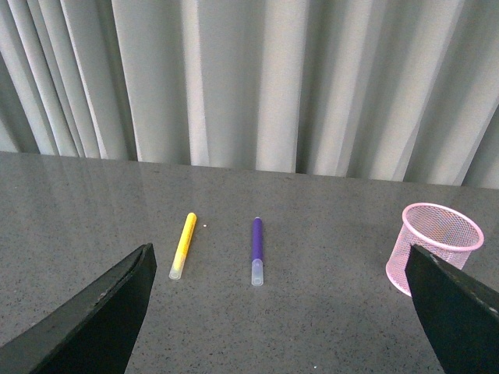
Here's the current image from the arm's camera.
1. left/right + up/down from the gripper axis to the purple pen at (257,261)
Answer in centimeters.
right: 0.3, down: 22.9
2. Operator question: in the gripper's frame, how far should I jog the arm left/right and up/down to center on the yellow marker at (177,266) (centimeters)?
left: 10.6, down: 23.1
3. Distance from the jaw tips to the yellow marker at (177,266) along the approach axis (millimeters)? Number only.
238
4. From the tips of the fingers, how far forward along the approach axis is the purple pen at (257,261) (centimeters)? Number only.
24.6
